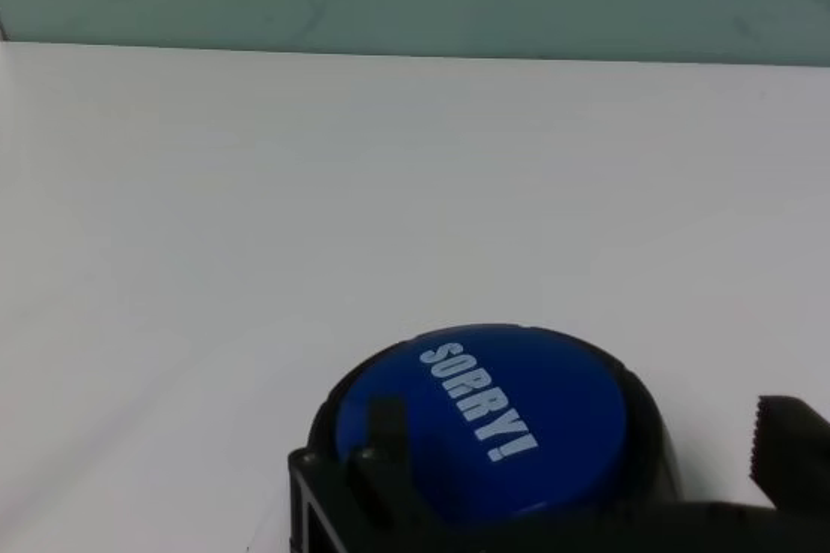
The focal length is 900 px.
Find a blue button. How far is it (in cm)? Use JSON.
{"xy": [486, 444], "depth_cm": 17.6}
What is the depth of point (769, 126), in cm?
38.1
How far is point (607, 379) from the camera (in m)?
0.19
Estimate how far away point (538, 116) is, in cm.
41.9
